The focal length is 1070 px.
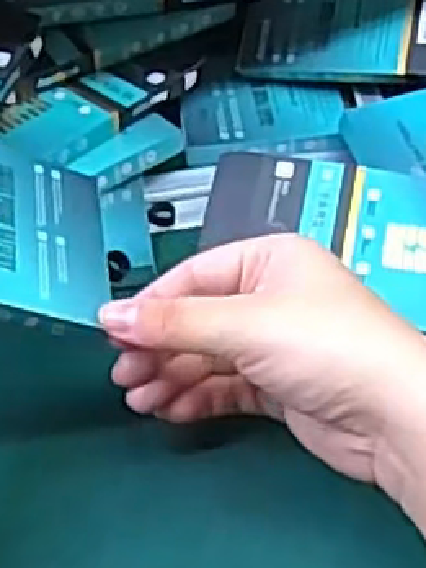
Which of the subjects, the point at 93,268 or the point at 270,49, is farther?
the point at 270,49

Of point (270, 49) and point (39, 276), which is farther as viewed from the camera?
point (270, 49)

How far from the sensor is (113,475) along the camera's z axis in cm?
43.5

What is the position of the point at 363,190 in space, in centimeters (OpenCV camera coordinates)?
(6.9, -4.3, 49.4)

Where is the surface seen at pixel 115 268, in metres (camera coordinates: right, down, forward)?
(-0.040, -0.006, 0.430)

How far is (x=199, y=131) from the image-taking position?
0.552 meters

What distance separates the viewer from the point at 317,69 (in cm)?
55.4

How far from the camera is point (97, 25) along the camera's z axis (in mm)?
545

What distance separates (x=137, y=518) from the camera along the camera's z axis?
0.424 metres

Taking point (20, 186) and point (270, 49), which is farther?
point (270, 49)

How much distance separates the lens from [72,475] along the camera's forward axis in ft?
1.425

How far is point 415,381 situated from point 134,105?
23.5cm

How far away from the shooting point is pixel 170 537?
41.9 cm

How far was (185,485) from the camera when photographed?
432 mm

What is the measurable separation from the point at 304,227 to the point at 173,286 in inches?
3.96

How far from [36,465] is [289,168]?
0.179 metres

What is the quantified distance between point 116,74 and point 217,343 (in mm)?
227

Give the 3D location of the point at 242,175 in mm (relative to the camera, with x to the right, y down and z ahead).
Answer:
(14, -51, 503)

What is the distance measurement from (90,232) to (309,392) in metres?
0.113

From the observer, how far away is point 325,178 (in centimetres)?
49.8

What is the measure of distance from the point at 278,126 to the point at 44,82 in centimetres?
12.3
